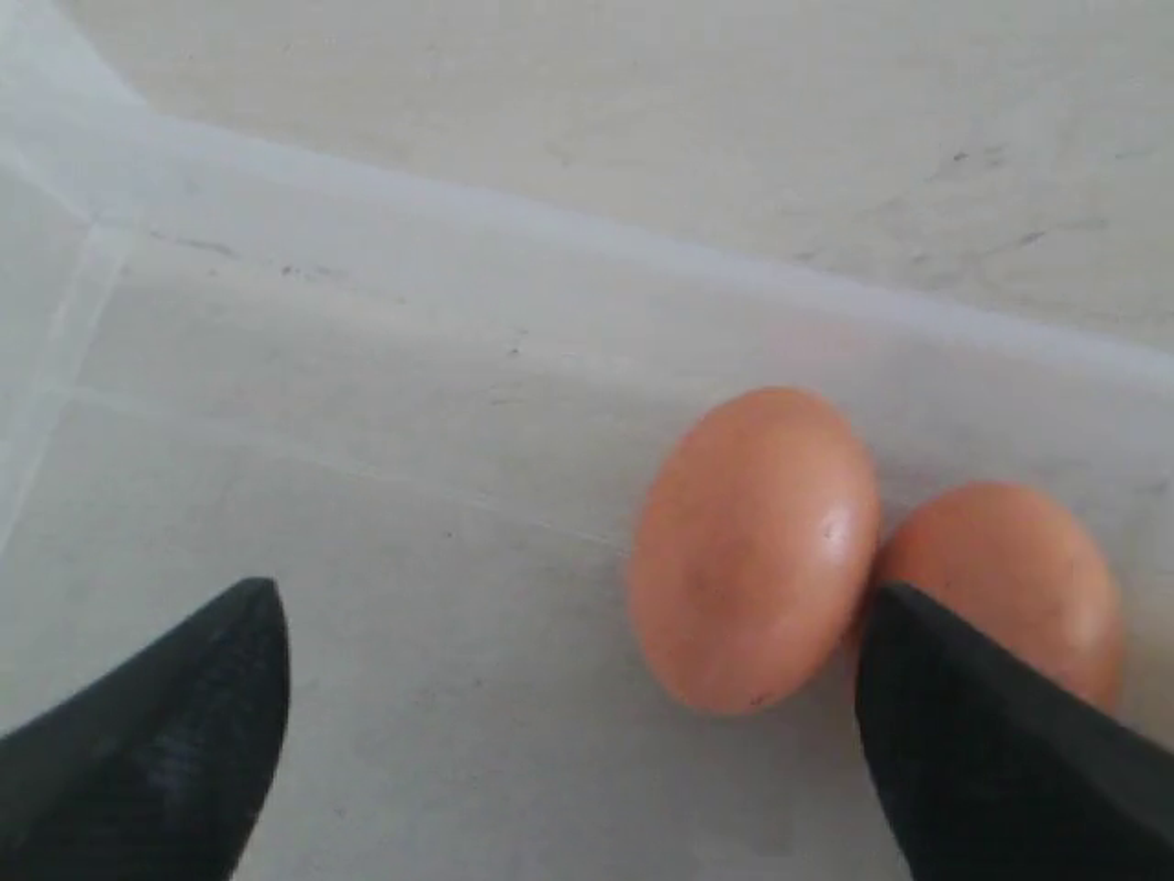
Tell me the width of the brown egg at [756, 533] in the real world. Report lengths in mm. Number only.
39
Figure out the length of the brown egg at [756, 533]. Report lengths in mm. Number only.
60
